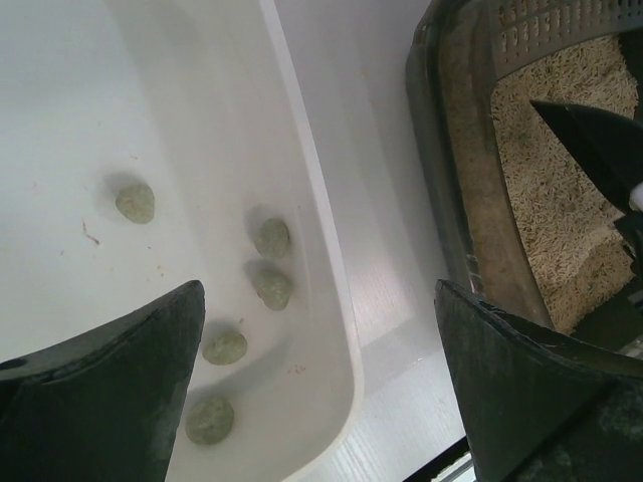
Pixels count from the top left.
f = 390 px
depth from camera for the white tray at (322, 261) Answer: The depth is 9.7in.
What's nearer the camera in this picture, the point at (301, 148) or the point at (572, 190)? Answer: The point at (301, 148) is nearer the lens.
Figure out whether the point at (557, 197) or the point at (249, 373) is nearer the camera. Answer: The point at (249, 373).
